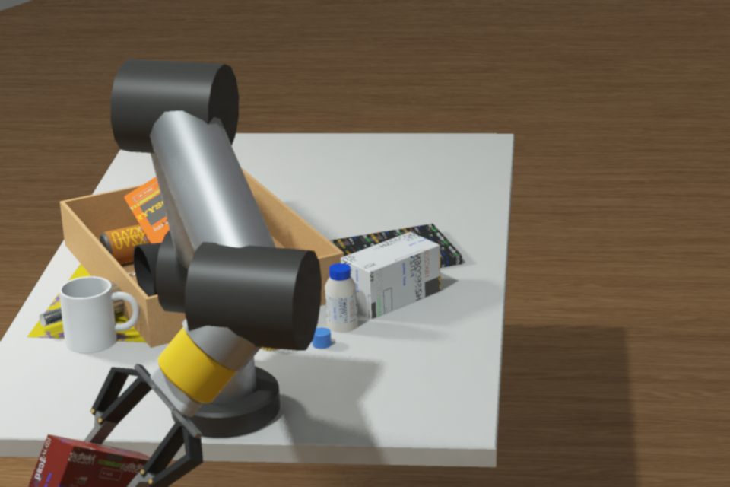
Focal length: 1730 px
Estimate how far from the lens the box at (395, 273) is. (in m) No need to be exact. Approximately 2.5 m
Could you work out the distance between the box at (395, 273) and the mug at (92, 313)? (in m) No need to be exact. Approximately 0.4 m
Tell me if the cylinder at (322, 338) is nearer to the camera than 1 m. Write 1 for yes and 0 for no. 0
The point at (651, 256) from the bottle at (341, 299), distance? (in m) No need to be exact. Approximately 1.9 m
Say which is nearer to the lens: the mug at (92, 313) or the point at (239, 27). The mug at (92, 313)
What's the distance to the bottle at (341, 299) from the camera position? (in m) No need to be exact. Approximately 2.4 m
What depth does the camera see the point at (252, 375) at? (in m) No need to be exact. Approximately 2.2 m
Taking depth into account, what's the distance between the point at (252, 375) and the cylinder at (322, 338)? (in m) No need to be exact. Approximately 0.2 m
